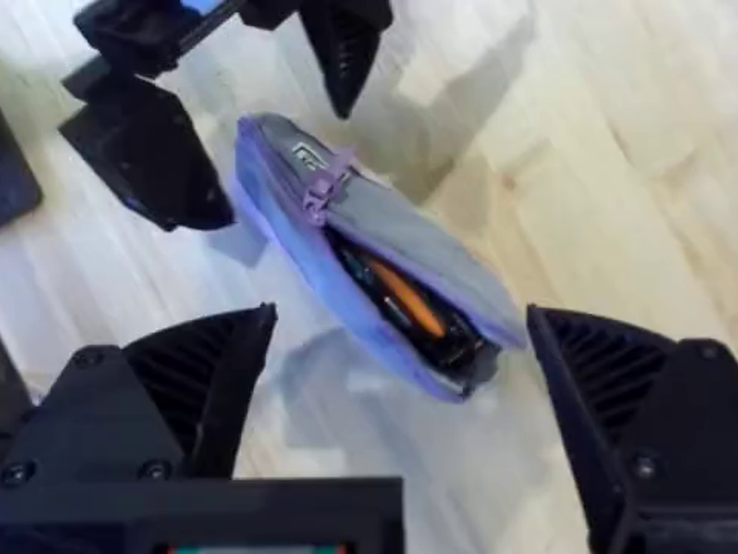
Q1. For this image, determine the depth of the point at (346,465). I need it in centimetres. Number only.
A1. 39.4

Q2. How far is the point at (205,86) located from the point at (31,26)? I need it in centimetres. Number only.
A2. 13.4

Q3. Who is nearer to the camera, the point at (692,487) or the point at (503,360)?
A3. point at (692,487)

